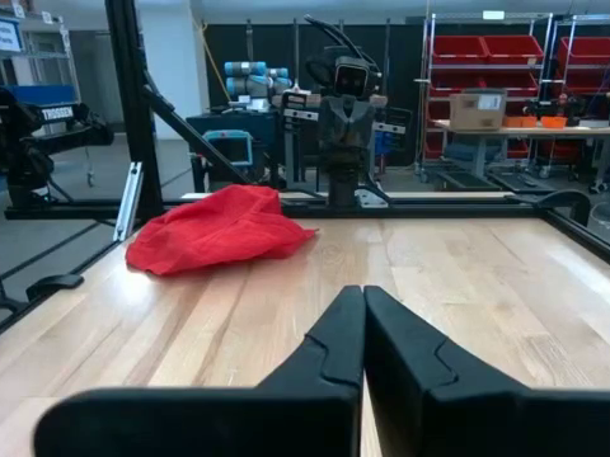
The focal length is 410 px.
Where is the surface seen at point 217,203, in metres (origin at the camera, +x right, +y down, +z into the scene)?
(-0.135, -0.039, 0.654)

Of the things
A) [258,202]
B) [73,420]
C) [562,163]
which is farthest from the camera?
[562,163]

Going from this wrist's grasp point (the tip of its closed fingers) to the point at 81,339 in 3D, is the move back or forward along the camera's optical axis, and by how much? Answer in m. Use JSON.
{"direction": "forward", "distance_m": 0.312}

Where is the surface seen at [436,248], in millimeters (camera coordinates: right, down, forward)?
(198, 30, 612)

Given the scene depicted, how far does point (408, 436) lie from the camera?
0.066 meters

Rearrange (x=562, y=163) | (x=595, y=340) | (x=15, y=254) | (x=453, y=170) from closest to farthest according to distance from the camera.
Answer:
(x=595, y=340)
(x=15, y=254)
(x=453, y=170)
(x=562, y=163)

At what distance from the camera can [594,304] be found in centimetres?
44.7

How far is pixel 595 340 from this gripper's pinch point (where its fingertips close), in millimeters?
396

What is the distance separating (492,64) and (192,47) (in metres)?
2.863

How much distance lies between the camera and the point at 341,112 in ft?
1.789

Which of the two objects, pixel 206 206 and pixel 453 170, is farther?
pixel 453 170

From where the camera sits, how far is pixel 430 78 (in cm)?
354.8

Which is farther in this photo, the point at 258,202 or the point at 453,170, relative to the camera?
the point at 453,170

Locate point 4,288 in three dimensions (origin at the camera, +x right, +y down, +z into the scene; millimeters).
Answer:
(-1540, 310, 2185)

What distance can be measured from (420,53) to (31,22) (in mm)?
3352

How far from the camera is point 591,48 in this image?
3258 millimetres

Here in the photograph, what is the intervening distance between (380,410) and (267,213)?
0.530 m

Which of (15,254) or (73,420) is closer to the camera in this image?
(73,420)

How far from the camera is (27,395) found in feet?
1.138

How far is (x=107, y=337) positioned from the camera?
0.423 metres

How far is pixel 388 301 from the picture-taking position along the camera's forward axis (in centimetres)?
9.3

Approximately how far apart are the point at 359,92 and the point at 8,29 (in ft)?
12.690

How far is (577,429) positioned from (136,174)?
0.778 meters

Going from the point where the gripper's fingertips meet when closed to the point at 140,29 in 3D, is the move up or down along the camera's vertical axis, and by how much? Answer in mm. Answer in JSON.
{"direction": "up", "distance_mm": 351}

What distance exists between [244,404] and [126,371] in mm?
385

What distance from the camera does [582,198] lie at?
713mm

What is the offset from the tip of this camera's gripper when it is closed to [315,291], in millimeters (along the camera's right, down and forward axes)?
(-3, 56, 388)
